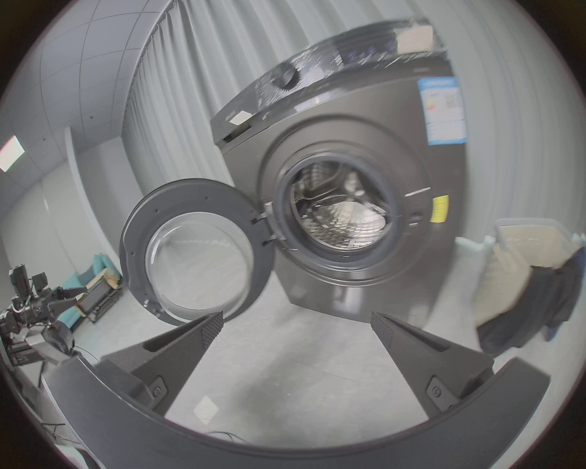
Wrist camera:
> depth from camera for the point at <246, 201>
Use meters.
About 0.421 m
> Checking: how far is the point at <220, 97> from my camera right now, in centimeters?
About 81.7 cm
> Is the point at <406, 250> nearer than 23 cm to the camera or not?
No
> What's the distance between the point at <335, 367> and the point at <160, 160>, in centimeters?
About 254.4 cm
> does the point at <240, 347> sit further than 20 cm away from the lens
Yes
